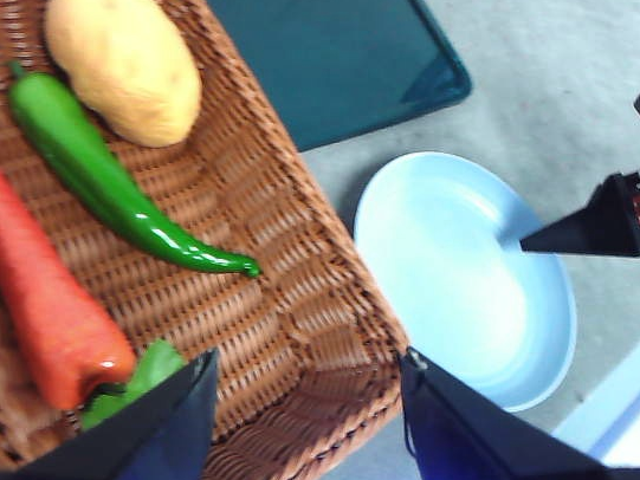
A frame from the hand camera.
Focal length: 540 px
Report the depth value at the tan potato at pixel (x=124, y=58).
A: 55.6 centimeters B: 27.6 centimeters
B
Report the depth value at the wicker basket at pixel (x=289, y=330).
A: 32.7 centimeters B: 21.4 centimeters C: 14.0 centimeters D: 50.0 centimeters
A
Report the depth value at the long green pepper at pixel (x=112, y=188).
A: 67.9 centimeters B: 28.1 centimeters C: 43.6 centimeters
B
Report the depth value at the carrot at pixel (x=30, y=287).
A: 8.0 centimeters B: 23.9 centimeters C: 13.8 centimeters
B
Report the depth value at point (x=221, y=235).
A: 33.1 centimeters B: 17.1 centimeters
A
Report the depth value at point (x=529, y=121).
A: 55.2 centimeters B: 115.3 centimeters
A
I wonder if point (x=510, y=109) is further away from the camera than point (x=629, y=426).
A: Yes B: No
A
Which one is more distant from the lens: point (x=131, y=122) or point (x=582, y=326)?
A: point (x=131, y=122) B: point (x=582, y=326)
B
